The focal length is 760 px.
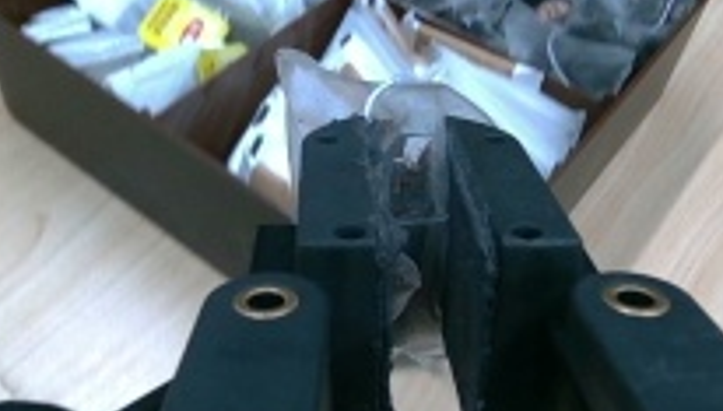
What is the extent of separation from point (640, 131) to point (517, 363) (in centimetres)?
30.0

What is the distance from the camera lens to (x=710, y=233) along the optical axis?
1.055 ft

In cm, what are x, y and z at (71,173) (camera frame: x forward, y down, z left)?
(31.7, -1.3, 12.1)

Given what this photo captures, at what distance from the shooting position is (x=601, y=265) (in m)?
0.305

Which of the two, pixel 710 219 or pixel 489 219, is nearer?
pixel 489 219

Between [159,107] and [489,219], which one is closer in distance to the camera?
[489,219]

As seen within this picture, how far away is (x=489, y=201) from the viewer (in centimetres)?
9.1

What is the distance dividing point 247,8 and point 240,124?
0.170 feet

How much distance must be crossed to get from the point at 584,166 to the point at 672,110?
0.374 ft

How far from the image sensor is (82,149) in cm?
30.4

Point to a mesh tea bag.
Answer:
[405, 156]

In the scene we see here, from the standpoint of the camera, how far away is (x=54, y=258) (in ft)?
0.945

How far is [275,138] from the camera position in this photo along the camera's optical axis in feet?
0.940

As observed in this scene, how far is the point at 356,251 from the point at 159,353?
0.657ft

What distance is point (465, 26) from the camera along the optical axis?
0.317 metres

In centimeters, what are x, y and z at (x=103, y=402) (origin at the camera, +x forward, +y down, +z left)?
(25.2, 6.5, 8.6)

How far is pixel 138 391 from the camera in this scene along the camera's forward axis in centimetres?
25.6

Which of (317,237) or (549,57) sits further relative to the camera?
(549,57)
